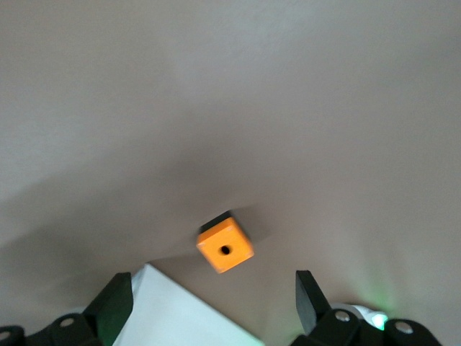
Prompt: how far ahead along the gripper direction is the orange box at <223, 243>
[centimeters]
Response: 32.6

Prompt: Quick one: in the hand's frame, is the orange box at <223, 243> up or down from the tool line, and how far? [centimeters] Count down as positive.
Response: 10.2

